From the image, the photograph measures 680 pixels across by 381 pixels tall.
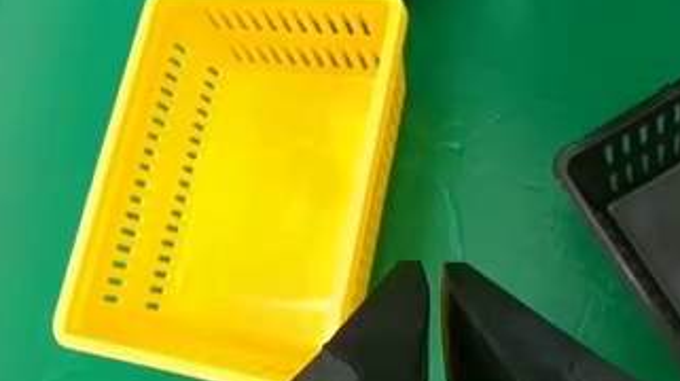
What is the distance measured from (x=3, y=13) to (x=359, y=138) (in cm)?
24.4

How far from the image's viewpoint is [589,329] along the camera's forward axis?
0.265 meters

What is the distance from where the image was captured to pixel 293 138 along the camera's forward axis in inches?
12.69

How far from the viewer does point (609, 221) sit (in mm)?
268

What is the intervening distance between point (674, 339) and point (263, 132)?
7.80 inches

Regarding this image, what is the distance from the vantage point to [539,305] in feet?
0.897

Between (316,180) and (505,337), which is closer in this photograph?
(505,337)

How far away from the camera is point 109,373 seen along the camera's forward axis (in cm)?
32.3

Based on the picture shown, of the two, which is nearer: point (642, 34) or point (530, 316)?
point (530, 316)

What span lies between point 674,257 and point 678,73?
7.9 cm

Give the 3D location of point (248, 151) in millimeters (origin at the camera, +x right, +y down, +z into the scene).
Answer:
(-43, -19, 327)

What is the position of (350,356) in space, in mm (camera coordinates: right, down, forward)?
(1, 17, 72)

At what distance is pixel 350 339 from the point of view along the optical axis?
75 mm

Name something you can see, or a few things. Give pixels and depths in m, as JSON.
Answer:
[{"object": "yellow basket", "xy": [251, 178], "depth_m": 0.323}]

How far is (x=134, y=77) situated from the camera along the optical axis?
0.954 feet

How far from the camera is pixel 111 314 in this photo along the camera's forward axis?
29.0 cm

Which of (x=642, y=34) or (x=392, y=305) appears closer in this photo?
(x=392, y=305)

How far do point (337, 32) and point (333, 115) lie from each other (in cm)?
4.3
